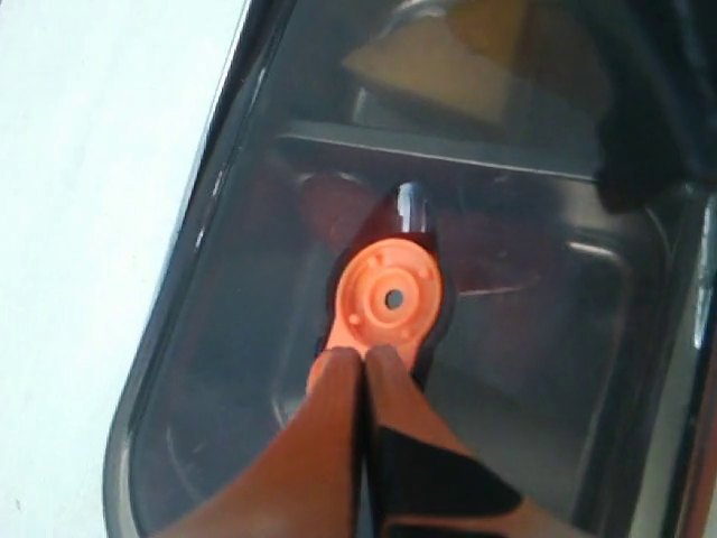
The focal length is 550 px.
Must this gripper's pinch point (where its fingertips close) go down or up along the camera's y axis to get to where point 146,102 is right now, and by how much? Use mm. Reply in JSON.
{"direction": "up", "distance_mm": 110}

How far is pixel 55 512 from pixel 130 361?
0.275ft

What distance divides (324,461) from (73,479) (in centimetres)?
25.4

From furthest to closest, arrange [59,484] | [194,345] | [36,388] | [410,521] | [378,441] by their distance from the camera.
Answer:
[36,388], [59,484], [194,345], [378,441], [410,521]

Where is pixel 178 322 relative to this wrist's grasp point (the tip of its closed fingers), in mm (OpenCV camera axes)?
(-62, -5, 69)

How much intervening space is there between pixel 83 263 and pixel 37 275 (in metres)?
0.040

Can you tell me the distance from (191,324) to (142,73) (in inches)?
7.26

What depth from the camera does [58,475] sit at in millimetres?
278

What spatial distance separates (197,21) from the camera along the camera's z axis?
0.297 meters

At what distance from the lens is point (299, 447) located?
0.078m

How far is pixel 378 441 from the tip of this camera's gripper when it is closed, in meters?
0.036

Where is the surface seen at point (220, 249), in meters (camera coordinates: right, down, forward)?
(-0.049, 0.002, 0.197)

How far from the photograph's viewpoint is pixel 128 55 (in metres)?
0.323

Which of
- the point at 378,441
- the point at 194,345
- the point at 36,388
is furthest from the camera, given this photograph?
the point at 36,388

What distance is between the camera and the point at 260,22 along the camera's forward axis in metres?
0.201

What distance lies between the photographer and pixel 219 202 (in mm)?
197

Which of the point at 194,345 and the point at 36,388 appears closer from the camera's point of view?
the point at 194,345

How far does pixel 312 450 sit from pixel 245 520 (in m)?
0.018

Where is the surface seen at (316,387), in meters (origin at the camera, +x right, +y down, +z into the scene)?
(-0.007, 0.025, 0.097)

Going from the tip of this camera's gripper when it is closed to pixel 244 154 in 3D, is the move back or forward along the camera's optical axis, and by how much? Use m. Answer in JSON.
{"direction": "forward", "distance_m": 0.083}

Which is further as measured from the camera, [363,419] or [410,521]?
[363,419]

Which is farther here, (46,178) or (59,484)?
(46,178)

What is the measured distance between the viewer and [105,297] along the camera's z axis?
289 millimetres

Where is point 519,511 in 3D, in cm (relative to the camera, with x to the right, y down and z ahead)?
(1.8, 3.0, 6.3)

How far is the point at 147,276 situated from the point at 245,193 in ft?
0.342

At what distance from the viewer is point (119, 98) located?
319mm

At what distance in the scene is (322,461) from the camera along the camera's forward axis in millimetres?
75
